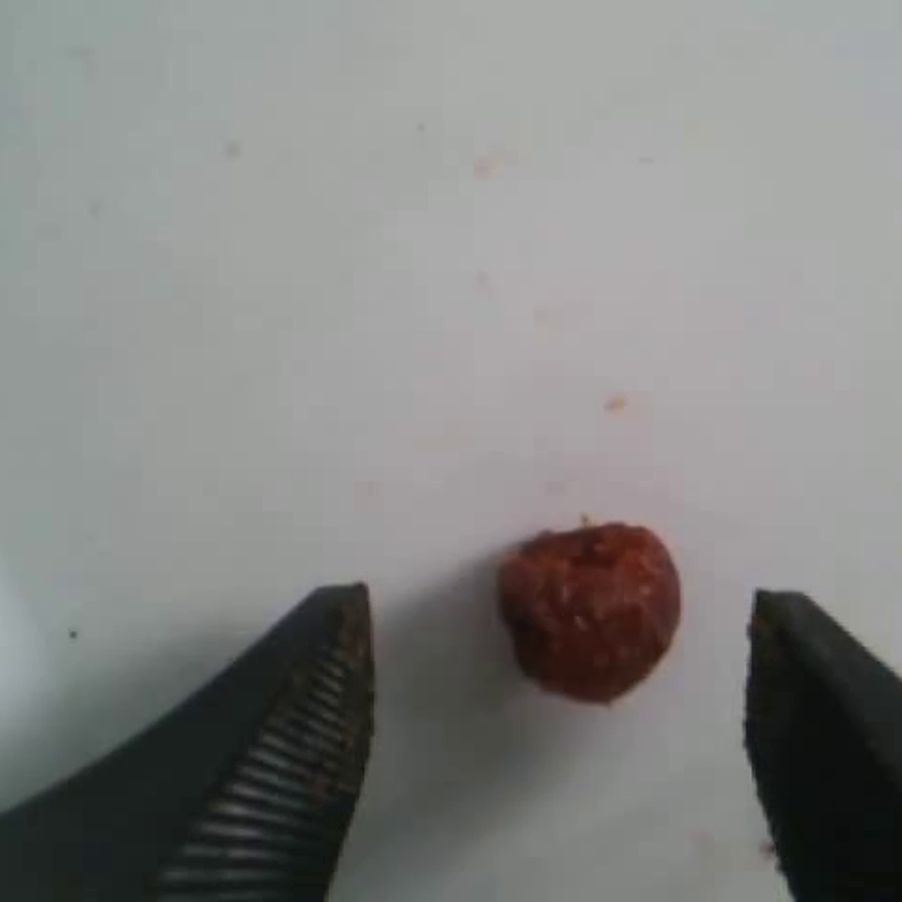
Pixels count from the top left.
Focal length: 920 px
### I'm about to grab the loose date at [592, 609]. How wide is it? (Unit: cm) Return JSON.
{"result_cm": 2.5}

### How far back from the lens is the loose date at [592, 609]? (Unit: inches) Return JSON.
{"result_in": 4.7}

